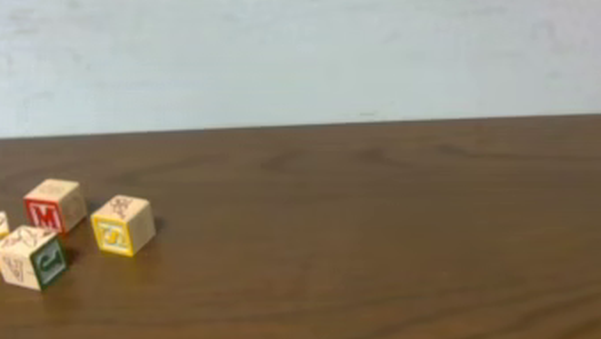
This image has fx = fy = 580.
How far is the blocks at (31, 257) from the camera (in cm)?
39.3
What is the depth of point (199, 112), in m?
0.59
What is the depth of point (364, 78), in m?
0.58
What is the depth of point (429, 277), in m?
0.39
